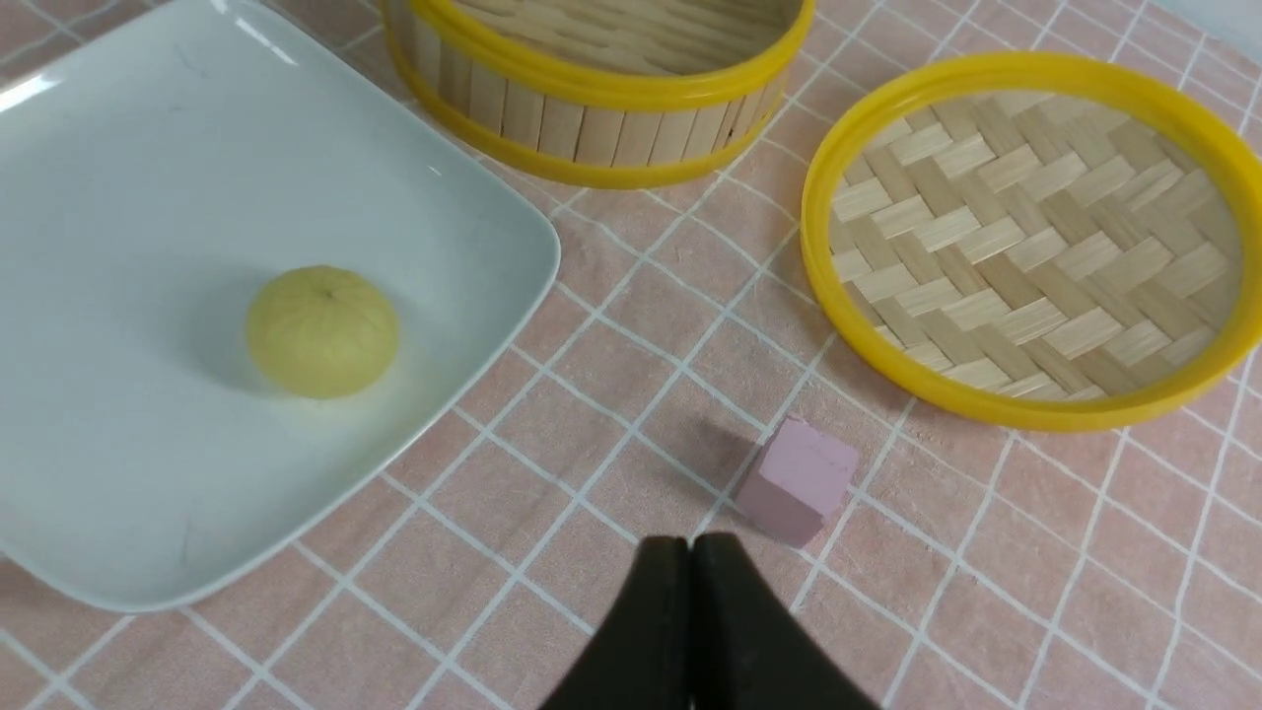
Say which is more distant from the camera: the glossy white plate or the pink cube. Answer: The glossy white plate.
